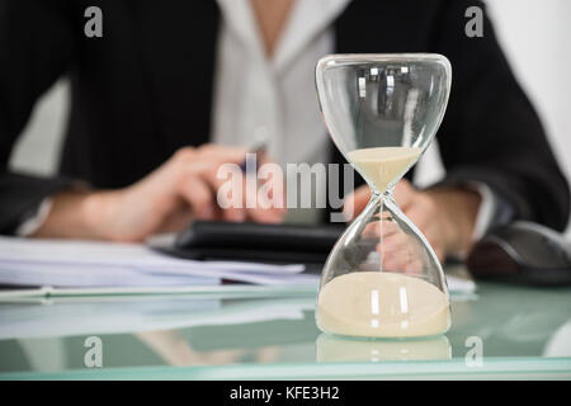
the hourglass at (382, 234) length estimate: 0.150 meters
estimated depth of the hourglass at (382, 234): 0.625 meters
